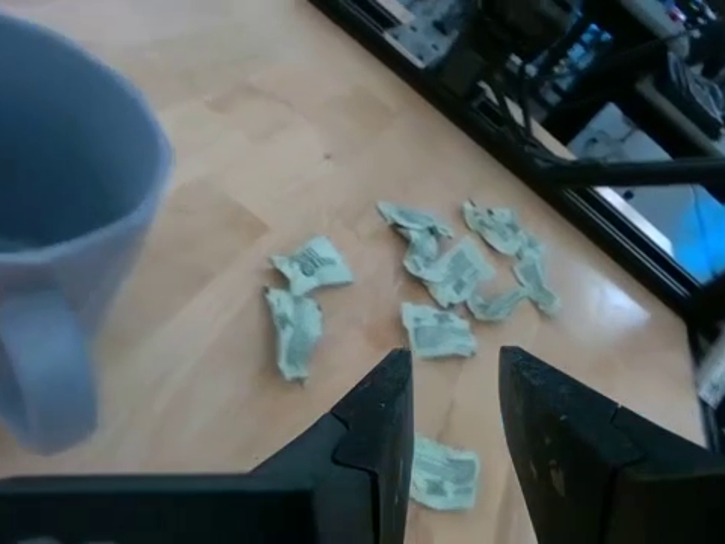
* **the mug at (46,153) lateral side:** left
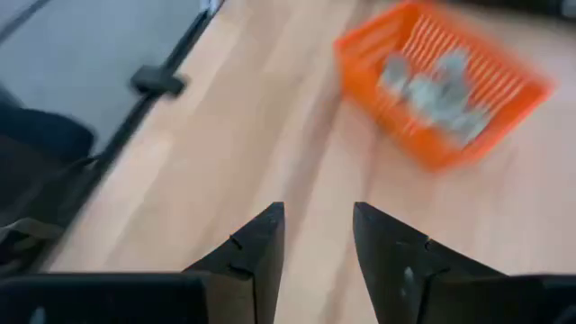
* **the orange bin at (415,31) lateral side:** right
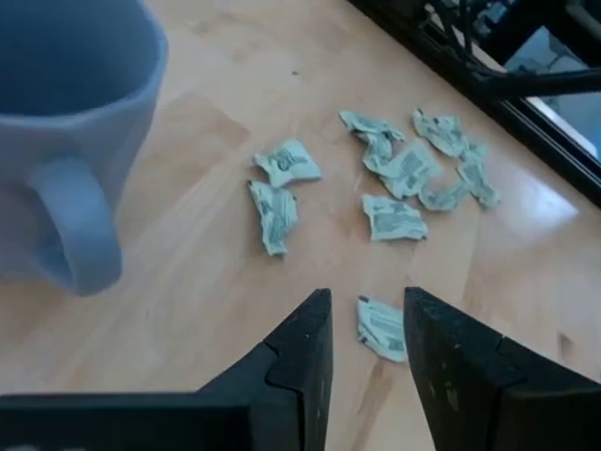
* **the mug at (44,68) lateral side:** left
